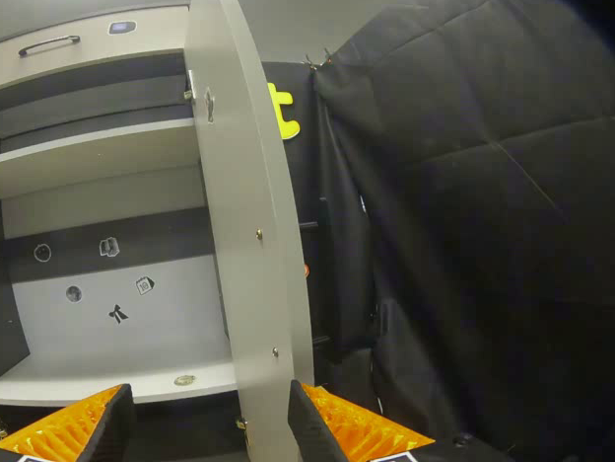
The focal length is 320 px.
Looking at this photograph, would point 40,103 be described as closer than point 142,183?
Yes

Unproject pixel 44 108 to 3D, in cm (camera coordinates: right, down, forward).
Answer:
(-50.8, -31.6, 44.2)

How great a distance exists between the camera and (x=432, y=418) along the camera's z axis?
831 mm

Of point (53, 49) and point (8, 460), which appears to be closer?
point (8, 460)

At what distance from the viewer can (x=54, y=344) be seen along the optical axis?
527 mm

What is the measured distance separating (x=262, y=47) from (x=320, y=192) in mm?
734

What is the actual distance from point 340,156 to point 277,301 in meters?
1.03

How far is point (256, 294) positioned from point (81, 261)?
569 mm

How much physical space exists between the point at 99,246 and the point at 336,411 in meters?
0.69

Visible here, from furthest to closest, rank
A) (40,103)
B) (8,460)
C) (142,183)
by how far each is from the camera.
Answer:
1. (142,183)
2. (40,103)
3. (8,460)

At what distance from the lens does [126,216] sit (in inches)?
25.19

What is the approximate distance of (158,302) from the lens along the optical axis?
664 mm

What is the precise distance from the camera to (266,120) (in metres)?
0.19

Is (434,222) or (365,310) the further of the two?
(365,310)

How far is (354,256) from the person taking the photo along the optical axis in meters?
1.10

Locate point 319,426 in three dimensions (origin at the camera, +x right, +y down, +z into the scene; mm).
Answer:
(11, 81, 98)

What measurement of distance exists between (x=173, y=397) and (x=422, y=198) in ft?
2.70

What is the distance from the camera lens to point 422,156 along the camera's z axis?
0.83 meters

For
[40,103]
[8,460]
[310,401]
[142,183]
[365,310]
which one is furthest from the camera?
[365,310]

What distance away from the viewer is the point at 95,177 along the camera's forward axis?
0.57m

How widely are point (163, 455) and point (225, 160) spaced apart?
24.83 inches

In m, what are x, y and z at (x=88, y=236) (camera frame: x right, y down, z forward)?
(-0.491, 0.006, 0.593)

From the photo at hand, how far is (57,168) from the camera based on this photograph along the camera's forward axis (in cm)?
42.7
